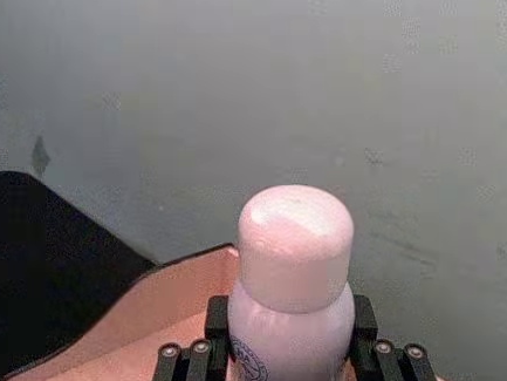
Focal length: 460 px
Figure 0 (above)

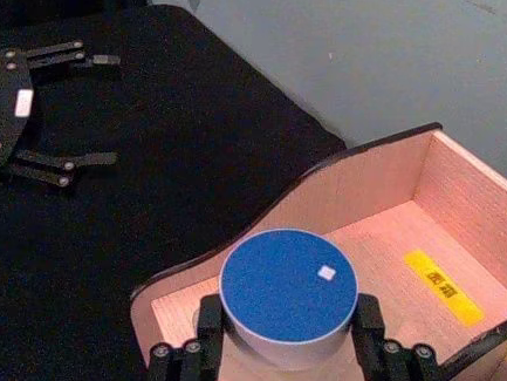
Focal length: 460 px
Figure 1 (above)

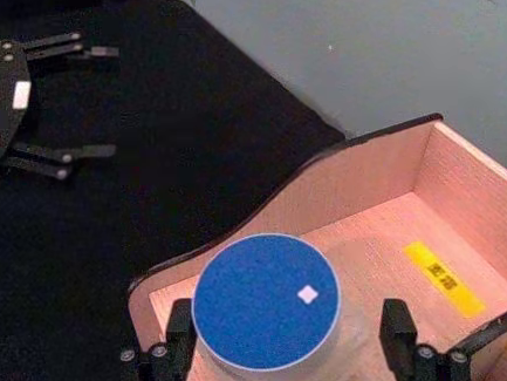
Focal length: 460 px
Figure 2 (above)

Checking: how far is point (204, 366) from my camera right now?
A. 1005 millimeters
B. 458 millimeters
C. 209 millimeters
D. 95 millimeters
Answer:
C.
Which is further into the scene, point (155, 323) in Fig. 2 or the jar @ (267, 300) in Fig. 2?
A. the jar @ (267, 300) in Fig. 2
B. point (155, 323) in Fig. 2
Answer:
B.
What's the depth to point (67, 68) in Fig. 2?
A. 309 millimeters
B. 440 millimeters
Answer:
A.
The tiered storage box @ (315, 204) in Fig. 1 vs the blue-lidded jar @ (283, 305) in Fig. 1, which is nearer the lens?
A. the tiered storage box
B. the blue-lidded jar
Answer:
B.
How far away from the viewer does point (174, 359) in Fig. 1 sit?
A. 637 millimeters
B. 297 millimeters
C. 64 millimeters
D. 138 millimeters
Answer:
D.
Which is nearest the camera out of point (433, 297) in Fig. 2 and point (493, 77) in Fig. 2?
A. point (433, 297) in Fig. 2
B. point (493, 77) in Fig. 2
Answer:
A.
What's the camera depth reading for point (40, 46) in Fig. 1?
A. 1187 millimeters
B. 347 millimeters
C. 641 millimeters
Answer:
C.
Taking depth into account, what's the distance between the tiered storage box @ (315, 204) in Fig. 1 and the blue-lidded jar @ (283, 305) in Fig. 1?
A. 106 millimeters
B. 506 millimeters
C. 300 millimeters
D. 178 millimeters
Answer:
A.
